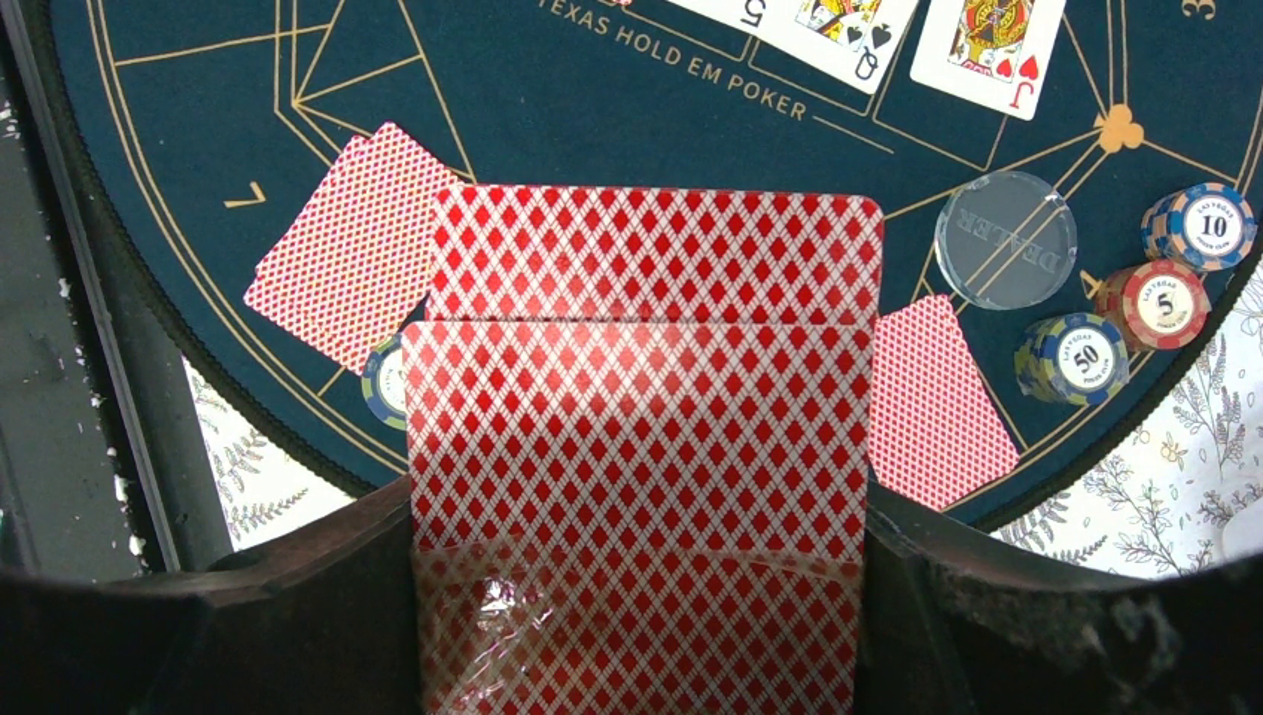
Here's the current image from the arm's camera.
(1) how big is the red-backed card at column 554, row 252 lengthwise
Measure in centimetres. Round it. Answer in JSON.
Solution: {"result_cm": 6}
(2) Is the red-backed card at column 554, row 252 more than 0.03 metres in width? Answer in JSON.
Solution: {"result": false}
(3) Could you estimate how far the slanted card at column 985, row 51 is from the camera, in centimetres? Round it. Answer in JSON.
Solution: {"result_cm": 30}
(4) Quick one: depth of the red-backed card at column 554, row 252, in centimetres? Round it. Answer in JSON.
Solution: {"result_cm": 9}
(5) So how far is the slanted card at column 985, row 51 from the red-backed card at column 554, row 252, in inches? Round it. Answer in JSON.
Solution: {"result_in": 12}
